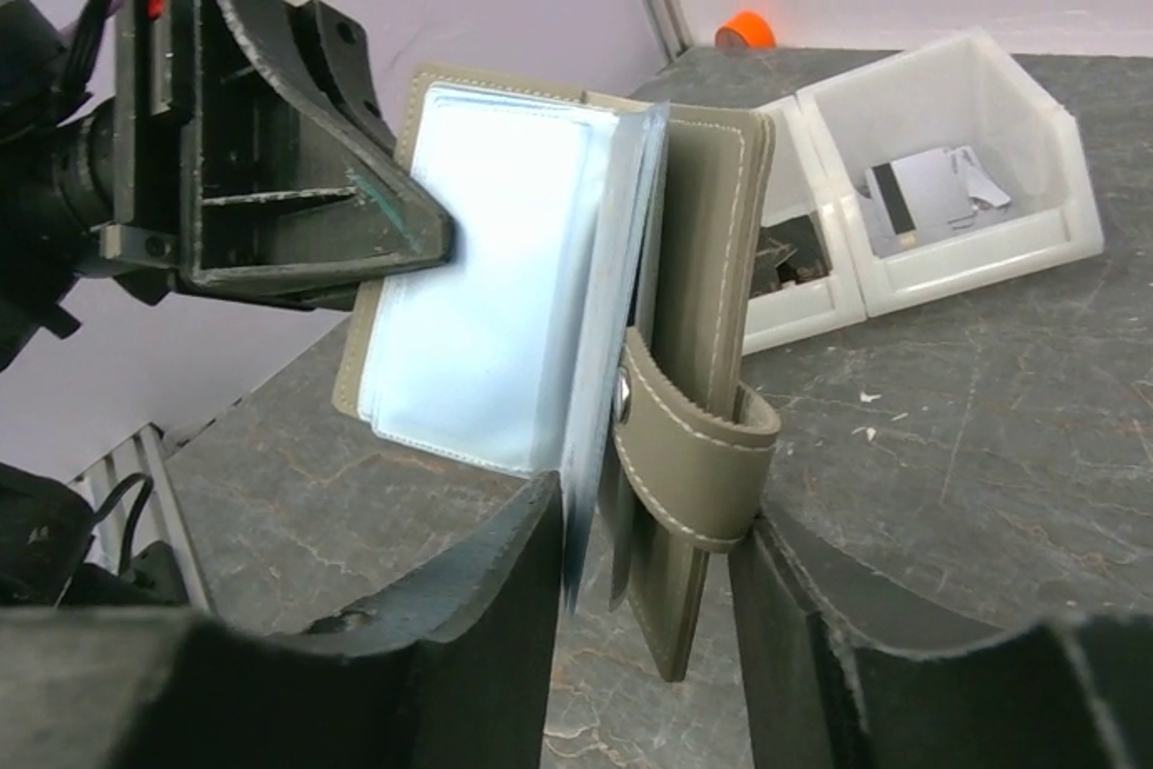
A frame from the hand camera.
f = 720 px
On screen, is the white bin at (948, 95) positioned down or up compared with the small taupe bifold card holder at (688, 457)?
Up
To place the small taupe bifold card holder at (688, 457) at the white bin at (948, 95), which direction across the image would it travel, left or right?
Right
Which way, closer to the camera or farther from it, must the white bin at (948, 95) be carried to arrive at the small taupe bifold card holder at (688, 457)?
Closer
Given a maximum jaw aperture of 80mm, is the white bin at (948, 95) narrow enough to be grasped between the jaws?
Nope
